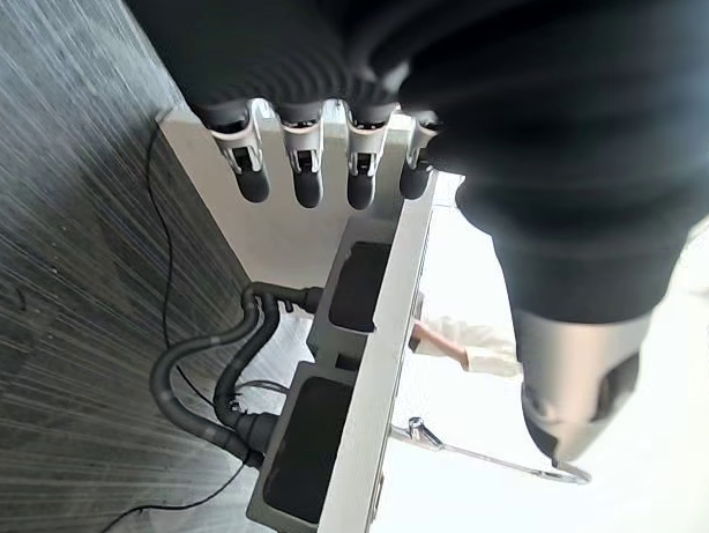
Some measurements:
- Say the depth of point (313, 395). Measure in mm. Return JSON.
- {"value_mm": 644}
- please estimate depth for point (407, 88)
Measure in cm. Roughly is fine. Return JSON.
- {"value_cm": 6}
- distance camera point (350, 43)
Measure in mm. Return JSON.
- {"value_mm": 63}
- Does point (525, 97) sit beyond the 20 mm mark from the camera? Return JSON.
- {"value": true}
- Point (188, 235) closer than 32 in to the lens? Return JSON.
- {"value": false}
